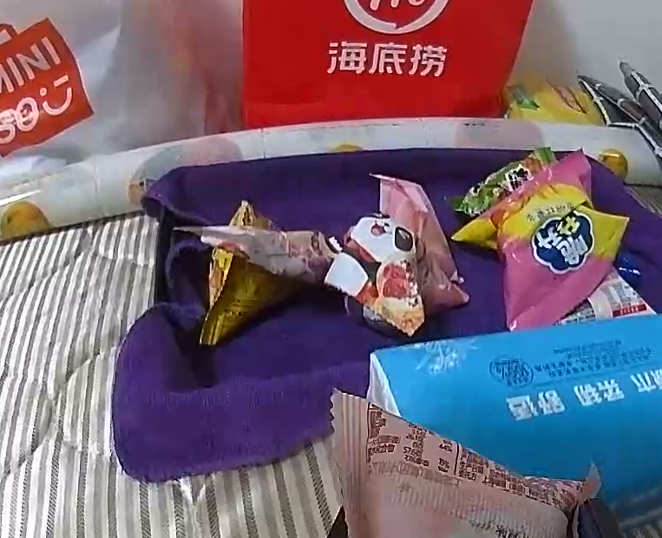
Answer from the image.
Find the pink-and-yellow bag and give the pixel.
(553, 243)
Determine the distance from the point at (200, 536) to the point at (227, 377). Measure in centimetres.
8.0 centimeters
Find the purple towel and give the pixel.
(258, 391)
please estimate depth for the panda-print packet
Measure in centimetres.
23.7 centimeters
The point at (32, 205) to the point at (75, 344), how far (centimetres)?
13.1 centimeters
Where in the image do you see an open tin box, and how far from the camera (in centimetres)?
No open tin box in view, so I can't say.
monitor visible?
No
